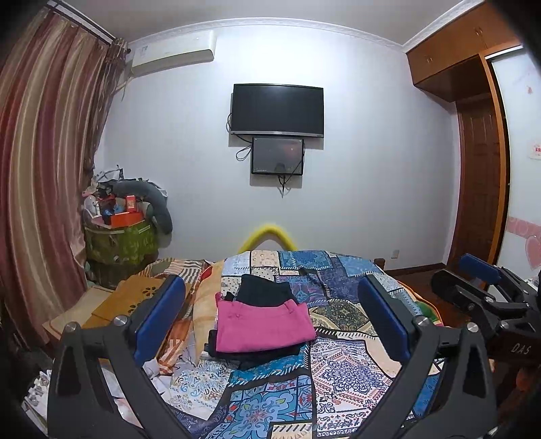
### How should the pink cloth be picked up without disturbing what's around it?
Pinch the pink fabric lightly near its top surface and lift slowly so the dark cloth beneath it isn't dragged along.

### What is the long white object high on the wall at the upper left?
It is an air conditioner unit.

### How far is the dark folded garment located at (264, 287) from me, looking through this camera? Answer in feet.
2.2

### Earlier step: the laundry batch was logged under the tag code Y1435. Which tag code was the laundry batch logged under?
The laundry batch was logged under tag code Y1435.

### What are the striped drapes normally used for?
Covering a window and blocking light

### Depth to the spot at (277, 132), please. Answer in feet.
4.9

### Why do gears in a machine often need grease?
Grease reduces friction and wear between the gear teeth as they turn.

